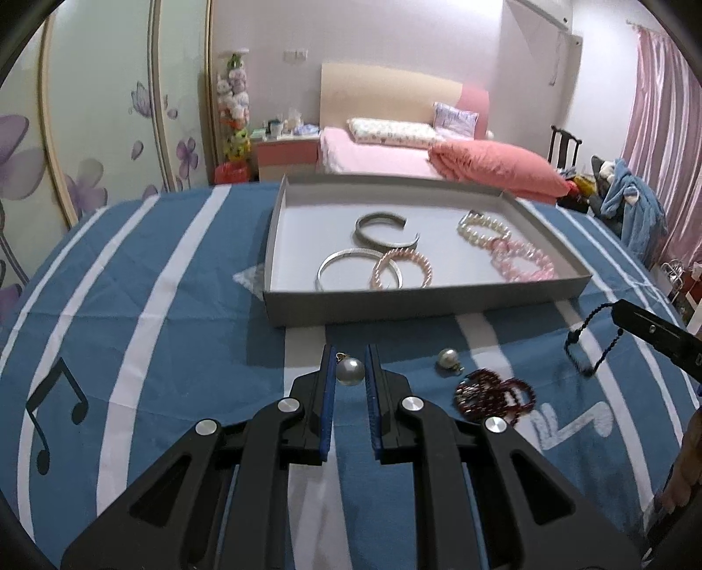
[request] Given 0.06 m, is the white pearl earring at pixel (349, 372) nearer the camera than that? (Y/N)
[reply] N
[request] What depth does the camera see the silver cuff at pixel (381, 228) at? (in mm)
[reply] approximately 280 mm
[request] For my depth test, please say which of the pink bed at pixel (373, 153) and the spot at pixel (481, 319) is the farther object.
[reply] the pink bed at pixel (373, 153)
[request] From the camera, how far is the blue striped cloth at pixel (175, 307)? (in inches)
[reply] approximately 7.2 in
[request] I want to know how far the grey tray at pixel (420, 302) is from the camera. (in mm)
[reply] approximately 179 mm
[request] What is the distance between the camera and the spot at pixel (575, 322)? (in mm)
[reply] approximately 199 mm
